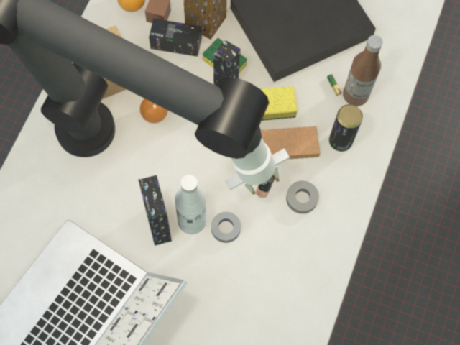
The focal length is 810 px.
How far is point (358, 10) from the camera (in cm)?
185.1
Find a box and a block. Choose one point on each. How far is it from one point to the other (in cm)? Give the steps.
Box: pixel (293, 141), depth ≈ 175.3 cm
Block: pixel (157, 10), depth ≈ 183.7 cm
Gap in the image plane ≈ 42.4 cm
Depth gap = 183.7 − 175.3 = 8.4 cm
Distance = √(gap in the image plane² + depth gap²) = √(42.4² + 8.4²) = 43.2 cm
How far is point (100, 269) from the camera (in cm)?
165.3
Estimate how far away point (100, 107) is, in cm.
175.9
